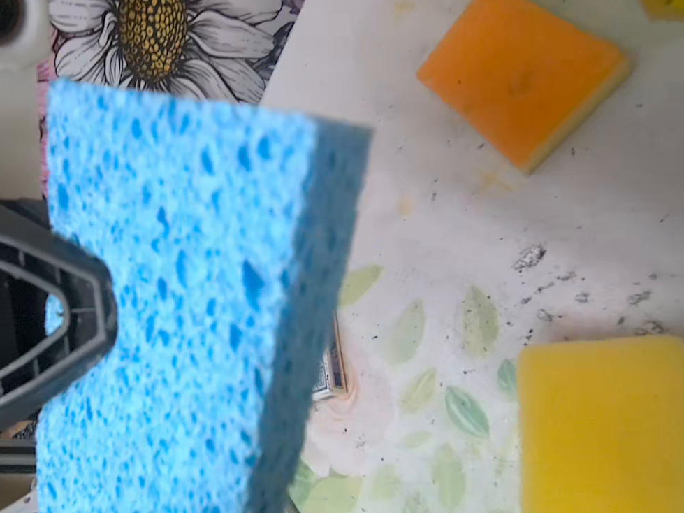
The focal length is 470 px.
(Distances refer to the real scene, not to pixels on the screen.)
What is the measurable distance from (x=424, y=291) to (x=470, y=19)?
0.173m

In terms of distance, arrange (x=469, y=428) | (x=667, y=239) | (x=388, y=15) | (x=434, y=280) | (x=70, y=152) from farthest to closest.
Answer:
1. (x=388, y=15)
2. (x=434, y=280)
3. (x=469, y=428)
4. (x=667, y=239)
5. (x=70, y=152)

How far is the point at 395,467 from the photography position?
0.325 meters

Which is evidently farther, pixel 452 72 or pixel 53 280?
pixel 452 72

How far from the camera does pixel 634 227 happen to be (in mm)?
283

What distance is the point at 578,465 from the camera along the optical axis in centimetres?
24.0

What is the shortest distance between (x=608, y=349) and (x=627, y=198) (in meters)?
0.083

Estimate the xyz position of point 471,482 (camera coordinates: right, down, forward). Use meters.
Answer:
(0.076, 0.130, 0.292)

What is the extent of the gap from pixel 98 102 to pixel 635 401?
0.248 metres

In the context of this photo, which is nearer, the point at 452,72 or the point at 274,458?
the point at 274,458

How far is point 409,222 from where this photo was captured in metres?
0.376

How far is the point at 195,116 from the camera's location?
68mm

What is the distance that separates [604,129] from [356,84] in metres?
0.214

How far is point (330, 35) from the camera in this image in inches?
19.65

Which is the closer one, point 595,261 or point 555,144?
point 595,261

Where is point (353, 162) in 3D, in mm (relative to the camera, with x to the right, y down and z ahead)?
(1, -11, 64)

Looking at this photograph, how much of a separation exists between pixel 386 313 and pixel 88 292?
0.952 feet

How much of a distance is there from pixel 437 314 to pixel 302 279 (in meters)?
0.285

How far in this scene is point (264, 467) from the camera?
73 mm

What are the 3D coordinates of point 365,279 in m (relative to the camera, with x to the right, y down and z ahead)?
(0.015, 0.020, 0.386)

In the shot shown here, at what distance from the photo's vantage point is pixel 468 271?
334 mm

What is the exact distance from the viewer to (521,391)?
0.267 m

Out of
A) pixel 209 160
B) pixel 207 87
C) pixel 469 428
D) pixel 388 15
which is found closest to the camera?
pixel 209 160
